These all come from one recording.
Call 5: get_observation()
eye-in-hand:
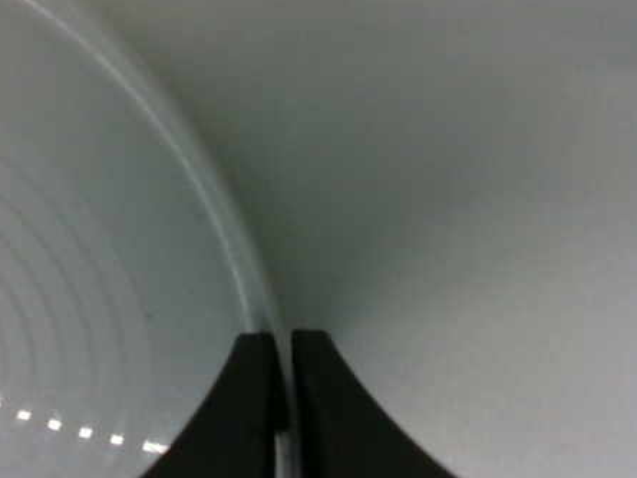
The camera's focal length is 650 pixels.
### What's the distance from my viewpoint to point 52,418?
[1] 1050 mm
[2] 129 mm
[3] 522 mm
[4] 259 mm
[2]

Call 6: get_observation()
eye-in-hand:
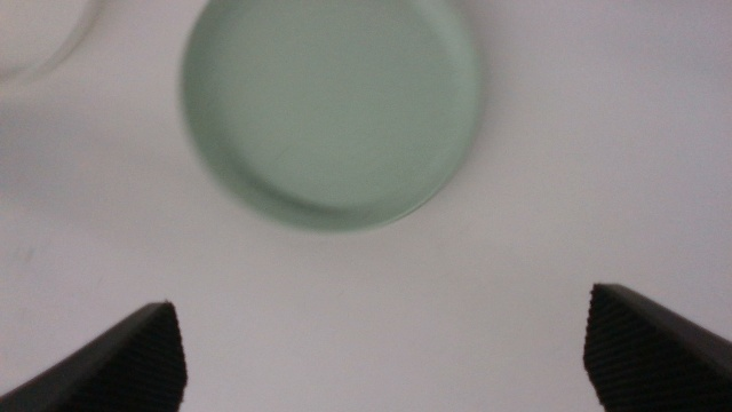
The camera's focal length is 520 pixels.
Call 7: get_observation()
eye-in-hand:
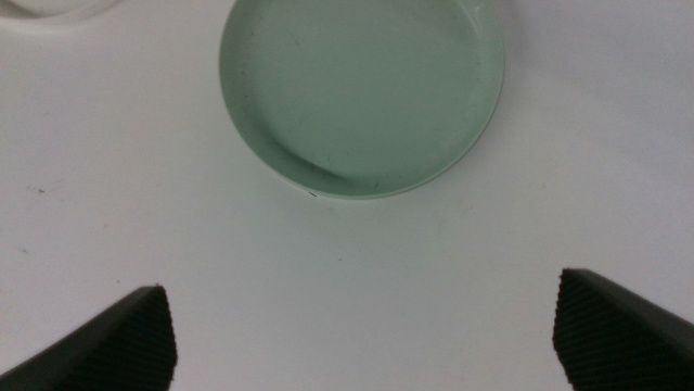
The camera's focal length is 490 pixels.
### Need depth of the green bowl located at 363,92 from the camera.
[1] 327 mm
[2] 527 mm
[1]

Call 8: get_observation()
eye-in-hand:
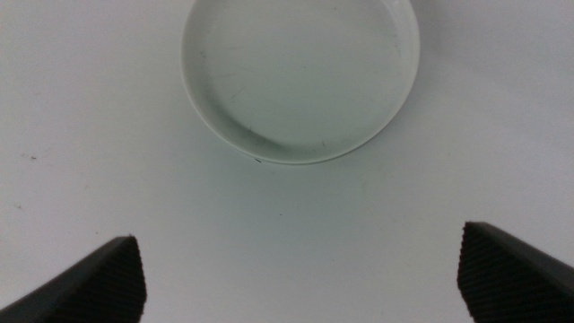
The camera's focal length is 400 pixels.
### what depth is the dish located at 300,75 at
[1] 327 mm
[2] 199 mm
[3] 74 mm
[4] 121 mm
[1]

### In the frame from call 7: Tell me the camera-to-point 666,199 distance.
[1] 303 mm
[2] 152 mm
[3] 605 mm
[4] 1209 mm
[1]

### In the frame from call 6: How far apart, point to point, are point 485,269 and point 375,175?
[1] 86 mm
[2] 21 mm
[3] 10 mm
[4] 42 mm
[1]

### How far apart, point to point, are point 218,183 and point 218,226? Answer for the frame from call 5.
8 mm

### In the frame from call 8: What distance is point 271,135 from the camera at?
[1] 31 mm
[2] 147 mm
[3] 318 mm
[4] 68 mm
[3]

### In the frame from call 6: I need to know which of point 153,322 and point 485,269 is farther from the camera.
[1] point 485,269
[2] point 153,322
[1]

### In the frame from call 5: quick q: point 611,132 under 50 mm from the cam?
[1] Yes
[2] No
[2]

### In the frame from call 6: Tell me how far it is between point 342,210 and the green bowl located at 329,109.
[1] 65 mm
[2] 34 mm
[1]

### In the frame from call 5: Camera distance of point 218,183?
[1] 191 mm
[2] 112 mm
[2]

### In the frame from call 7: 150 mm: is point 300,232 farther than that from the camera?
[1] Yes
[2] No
[1]

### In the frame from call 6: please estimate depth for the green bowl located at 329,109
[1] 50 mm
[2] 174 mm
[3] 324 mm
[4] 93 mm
[3]

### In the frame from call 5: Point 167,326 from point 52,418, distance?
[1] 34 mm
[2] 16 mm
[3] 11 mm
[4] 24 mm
[1]

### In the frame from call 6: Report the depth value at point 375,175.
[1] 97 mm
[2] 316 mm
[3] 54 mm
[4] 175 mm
[2]

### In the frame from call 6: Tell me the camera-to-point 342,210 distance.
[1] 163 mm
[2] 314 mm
[2]

